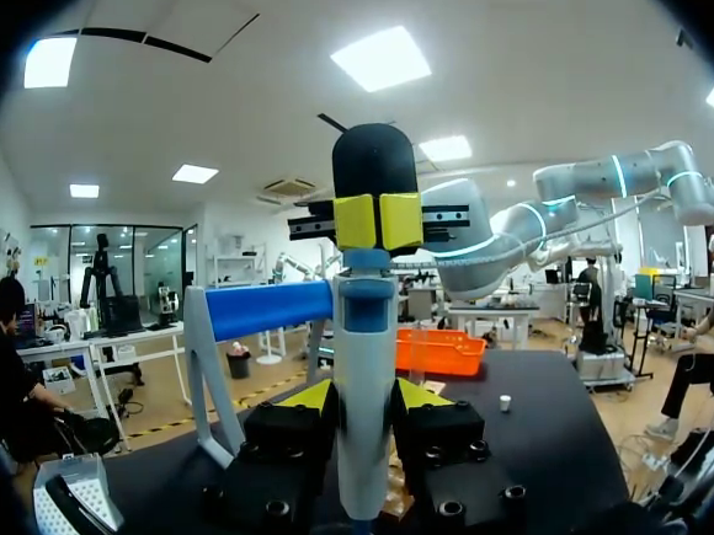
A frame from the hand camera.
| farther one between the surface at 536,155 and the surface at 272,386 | surface at 536,155 |
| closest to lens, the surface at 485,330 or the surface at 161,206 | surface at 485,330 |
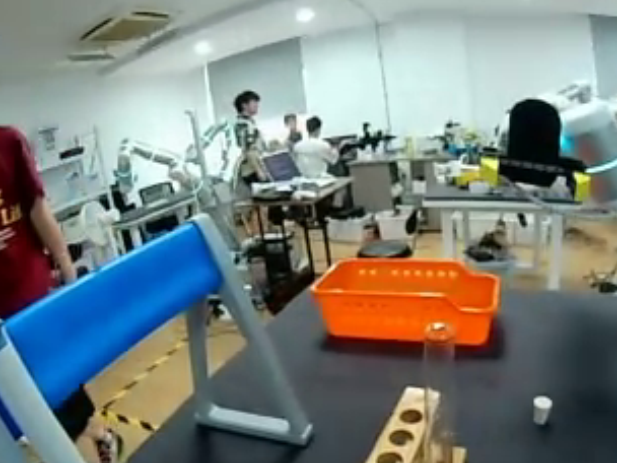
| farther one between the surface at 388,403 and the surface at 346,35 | surface at 346,35 |
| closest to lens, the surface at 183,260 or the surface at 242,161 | surface at 183,260 |
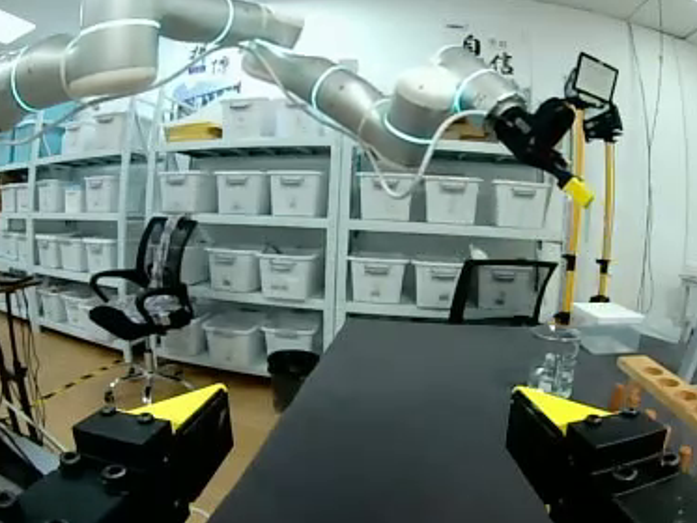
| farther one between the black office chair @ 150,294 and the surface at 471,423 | black office chair @ 150,294 |
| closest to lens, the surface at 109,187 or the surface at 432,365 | surface at 432,365 |
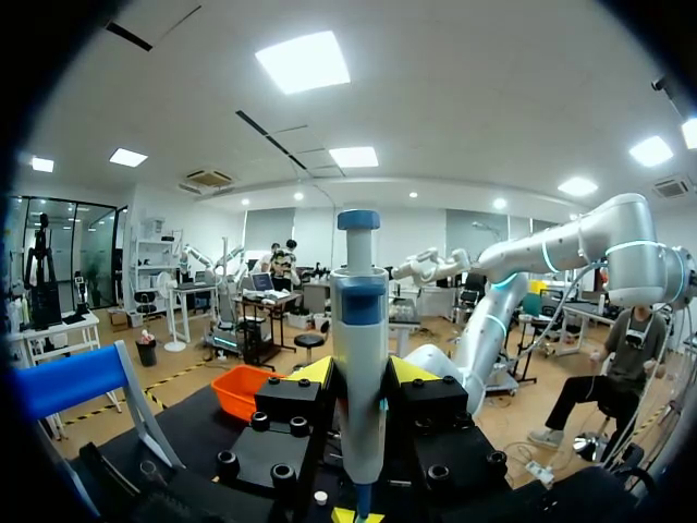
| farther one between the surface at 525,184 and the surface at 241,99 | surface at 525,184 |
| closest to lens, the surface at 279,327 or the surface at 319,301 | surface at 279,327 |
